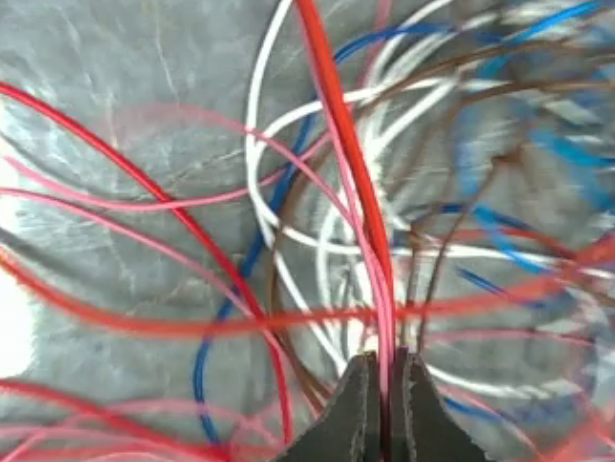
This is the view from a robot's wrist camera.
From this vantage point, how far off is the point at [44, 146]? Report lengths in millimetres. 170
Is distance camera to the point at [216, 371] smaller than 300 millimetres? Yes
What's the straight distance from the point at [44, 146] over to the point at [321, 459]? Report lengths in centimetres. 10.9
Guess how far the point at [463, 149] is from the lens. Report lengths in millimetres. 184
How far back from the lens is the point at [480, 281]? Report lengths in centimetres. 19.0
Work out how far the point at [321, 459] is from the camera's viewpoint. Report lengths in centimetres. 9.0
